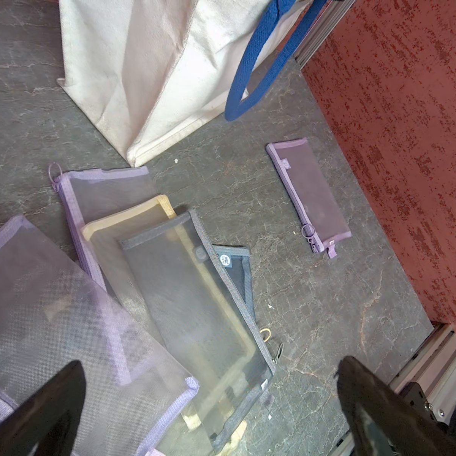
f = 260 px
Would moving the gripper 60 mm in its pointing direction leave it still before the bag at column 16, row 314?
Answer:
yes
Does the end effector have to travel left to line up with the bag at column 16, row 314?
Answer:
yes
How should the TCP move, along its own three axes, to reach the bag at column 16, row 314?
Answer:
175 mm left, 81 mm down, 108 mm forward
